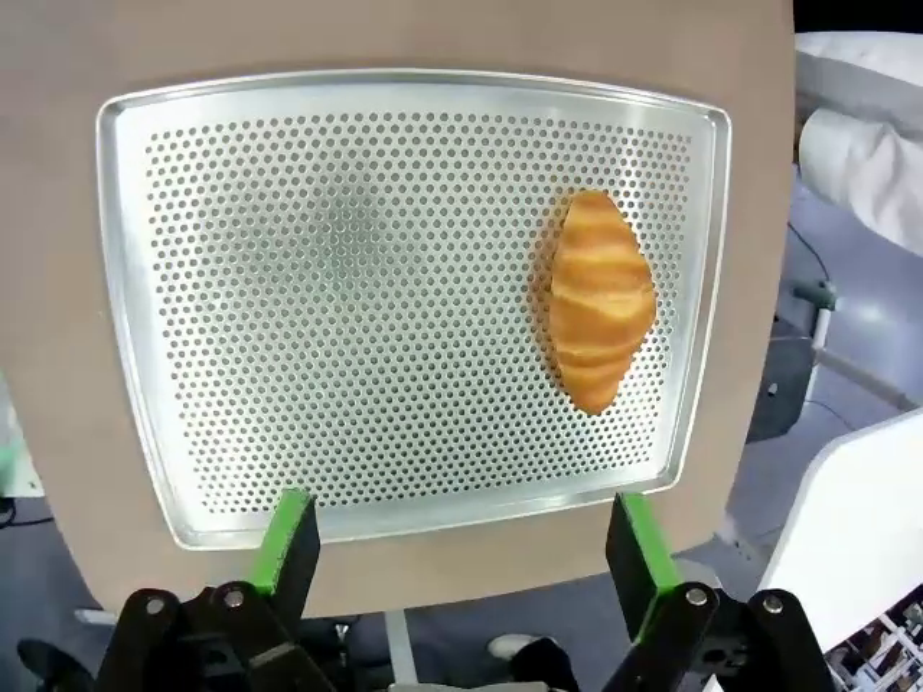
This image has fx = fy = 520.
Which item is narrower across in real life, the golden croissant-shaped bread or the perforated tray at (328, 241)?
Answer:
the golden croissant-shaped bread
Which side of the image would the perforated tray at (328, 241) move toward on its way to the golden croissant-shaped bread, the left or the right?
Answer:
right
